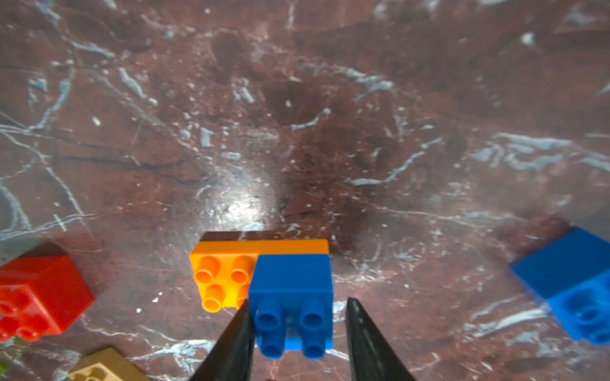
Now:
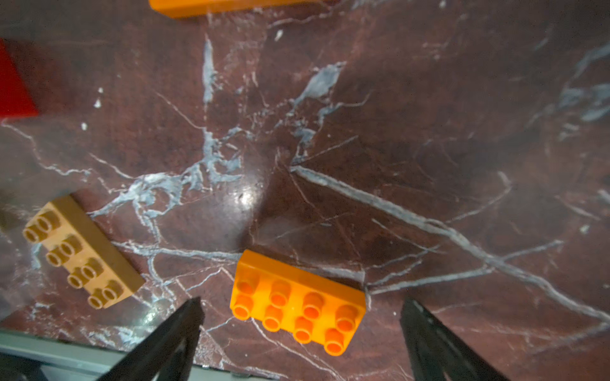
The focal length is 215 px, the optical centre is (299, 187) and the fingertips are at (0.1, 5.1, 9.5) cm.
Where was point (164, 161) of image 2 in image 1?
[207, 334]
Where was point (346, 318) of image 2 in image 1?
out of view
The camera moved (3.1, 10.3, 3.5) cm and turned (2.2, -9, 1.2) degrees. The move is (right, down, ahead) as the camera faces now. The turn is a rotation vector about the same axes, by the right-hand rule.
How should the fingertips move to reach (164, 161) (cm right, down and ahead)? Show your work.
Match in image 1: (207, 334)
Lens distortion: small, but non-square pixels can throw off triangulation
Estimated depth ≈ 10.2 cm
Right of the camera ≈ -6.5 cm
Down from the camera ≈ -1.1 cm
From the fingertips = (right, down, depth) - fingertips = (-6.5, -1.1, 10.2) - (0.1, 5.1, 9.5) = (-6.6, -6.2, 0.7) cm
Between the fingers? no
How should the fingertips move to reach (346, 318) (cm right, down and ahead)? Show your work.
Match in image 1: out of view, so can't triangulate
Estimated depth ≈ 9.9 cm
Right of the camera ≈ 2.1 cm
Down from the camera ≈ 5.7 cm
From the fingertips = (right, down, depth) - fingertips = (2.1, 5.7, 9.9) - (0.1, 5.1, 9.5) = (2.0, 0.6, 0.4) cm
Between the fingers? maybe
